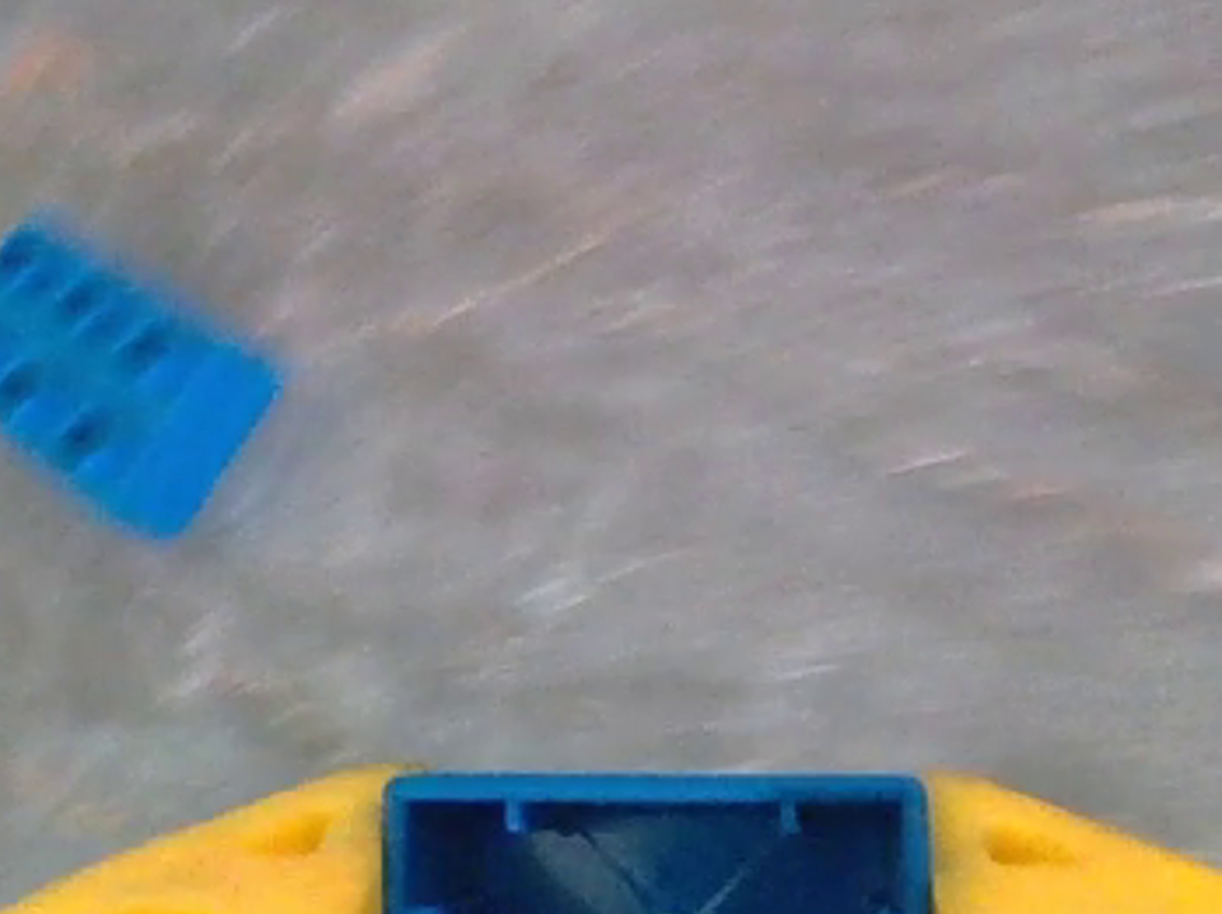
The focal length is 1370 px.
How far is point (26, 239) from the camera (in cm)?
21.8
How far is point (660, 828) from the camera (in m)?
0.08
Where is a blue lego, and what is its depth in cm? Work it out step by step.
Position in the image: (89, 369)
Edge pixels: (40, 462), (157, 292)
Apparent size = sqrt((157 - 40)**2 + (462 - 292)**2) = 206 px
True size ~ 3.1 cm
Distance from the camera = focal length * true size / apparent size = 1370 * 3.1 / 206 = 20.6 cm
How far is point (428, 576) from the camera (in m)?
0.21
